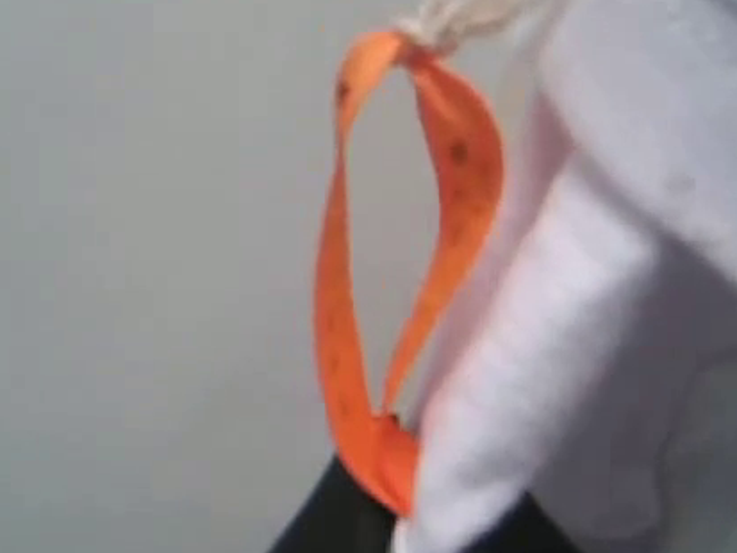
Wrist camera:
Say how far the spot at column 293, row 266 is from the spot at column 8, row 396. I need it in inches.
7.6 inches
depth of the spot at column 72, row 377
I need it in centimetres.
56.7 centimetres
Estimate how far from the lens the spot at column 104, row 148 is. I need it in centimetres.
48.5 centimetres
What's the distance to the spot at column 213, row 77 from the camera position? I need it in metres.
0.492 metres
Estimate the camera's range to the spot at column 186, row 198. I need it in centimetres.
53.2 centimetres
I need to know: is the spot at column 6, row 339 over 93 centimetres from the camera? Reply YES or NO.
NO
